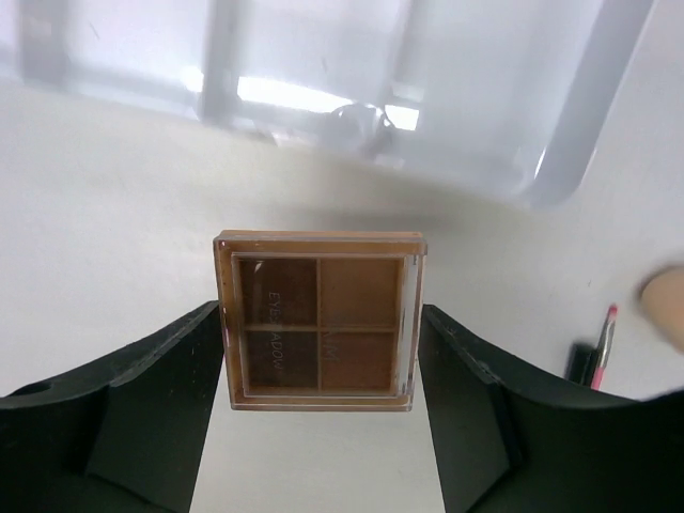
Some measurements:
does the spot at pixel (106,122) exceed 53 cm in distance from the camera No
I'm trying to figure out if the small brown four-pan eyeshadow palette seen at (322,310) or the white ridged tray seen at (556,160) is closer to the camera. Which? The small brown four-pan eyeshadow palette
